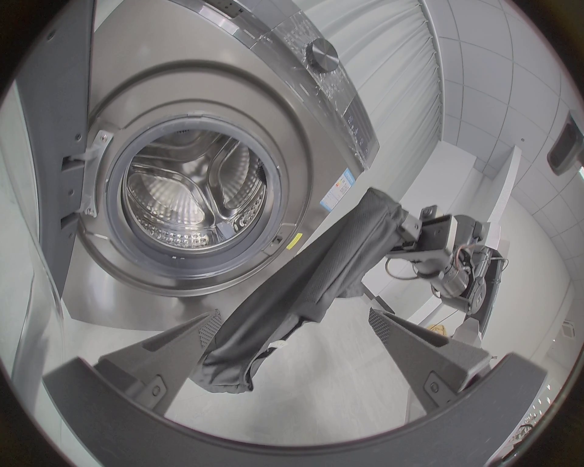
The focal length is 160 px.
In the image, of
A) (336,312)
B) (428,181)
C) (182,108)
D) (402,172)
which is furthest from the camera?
(428,181)

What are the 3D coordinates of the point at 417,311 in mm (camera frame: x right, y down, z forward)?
(1267, 789, 1218)

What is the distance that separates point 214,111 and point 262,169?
0.130 m

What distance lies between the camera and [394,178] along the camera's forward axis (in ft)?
5.188

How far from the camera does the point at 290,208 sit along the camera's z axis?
355 mm

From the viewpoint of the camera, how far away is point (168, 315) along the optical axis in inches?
13.14

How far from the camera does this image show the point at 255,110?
196 millimetres

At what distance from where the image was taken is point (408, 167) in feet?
5.356

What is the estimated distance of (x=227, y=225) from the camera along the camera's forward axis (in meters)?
0.591

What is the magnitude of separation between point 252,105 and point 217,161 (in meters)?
0.317

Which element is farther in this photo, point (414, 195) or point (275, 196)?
point (414, 195)

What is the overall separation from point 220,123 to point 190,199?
394 millimetres

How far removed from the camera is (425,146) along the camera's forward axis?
1.623m

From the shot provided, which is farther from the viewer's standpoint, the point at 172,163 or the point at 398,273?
the point at 398,273

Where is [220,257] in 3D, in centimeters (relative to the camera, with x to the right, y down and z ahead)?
(-17.9, 6.0, 37.1)

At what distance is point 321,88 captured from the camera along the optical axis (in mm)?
196

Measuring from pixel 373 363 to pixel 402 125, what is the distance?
2038 mm

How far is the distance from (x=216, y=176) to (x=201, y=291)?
36.1 centimetres

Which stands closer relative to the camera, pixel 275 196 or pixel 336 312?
pixel 275 196

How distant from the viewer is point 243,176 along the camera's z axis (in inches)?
21.63

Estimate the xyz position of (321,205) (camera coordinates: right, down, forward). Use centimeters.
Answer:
(7.5, -7.0, 38.9)

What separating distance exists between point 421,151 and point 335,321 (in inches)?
92.56

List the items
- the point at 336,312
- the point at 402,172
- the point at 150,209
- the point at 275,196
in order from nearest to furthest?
the point at 275,196, the point at 150,209, the point at 336,312, the point at 402,172
